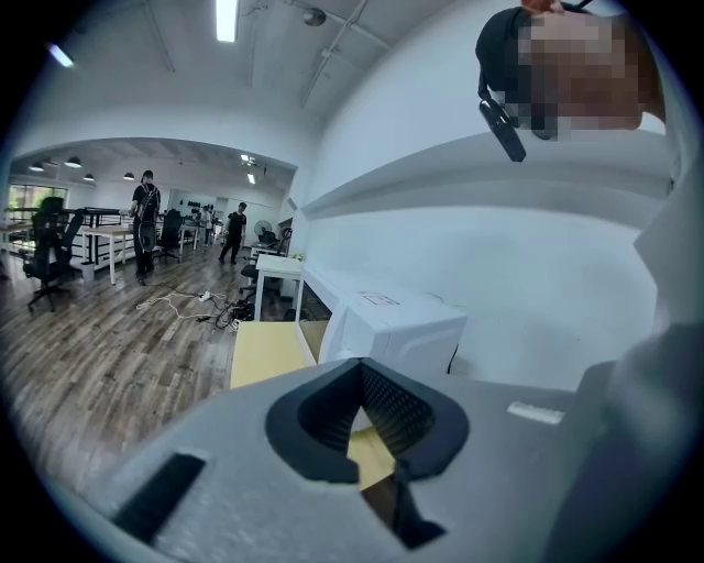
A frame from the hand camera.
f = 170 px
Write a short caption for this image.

A gripper's fisheye view of a white-walled workspace with people in the background.

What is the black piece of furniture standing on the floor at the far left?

It is a black office chair.

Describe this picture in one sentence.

A wide fisheye view from behind a dark gripper shows a bright open room with a wood-look floor, desks, office chairs, a white microwave and a few people.

Compute the depth of the spot at pixel column 224, row 284 in camera coordinates. Round it. Reply in plain English.

233 cm.

Along the viewing direction, how far away is the spot at pixel column 307, row 196? Round it. Reply in plain English.

It's 199 cm away.

depth from camera for the spot at pixel column 399, row 216
Round it. Reply in plain English.

78 cm.

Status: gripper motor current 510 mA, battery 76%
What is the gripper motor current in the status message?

The gripper motor current is 510 mA.

